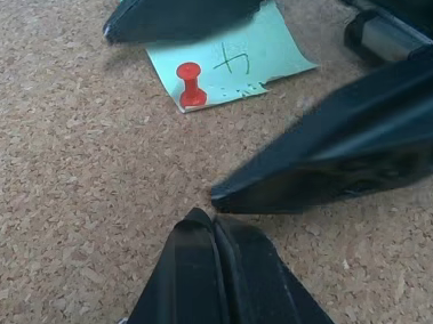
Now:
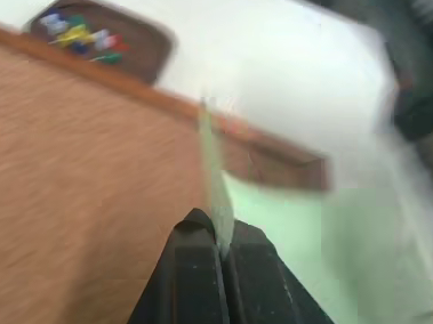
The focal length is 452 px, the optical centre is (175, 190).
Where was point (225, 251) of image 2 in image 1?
on the gripper
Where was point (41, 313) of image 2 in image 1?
[171, 133]
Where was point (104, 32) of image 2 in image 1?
out of view
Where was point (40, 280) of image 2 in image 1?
[171, 103]
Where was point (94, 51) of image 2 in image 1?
out of view
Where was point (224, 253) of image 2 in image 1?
on the gripper
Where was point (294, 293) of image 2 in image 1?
on the gripper
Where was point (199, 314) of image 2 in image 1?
on the gripper
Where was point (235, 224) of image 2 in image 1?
on the gripper
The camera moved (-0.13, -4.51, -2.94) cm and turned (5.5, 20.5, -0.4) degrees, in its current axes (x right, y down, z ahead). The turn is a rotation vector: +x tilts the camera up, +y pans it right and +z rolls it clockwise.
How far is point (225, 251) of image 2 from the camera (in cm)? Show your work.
Match in image 1: it moves with the camera, so can't triangulate
Depth by eye ≈ 7.6 cm
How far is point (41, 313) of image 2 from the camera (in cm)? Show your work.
Match in image 1: (171, 133)
Lens distortion: small
Without the rotation = (171, 133) rotated by (-5.5, -20.5, 0.4) degrees = (2, 174)
Shift in y = 174 − 313 = -139 px
Pixels from centre = 174 − 190 = -16 px
Depth = (focal length × move down − pixels from centre × move ahead) / shift = (452 × (-4.51) − (-16) × (-2.94)) / (-139) = (-2038.52 − 47.04) / (-139) = -2085.56 / (-139) = 15.0 cm
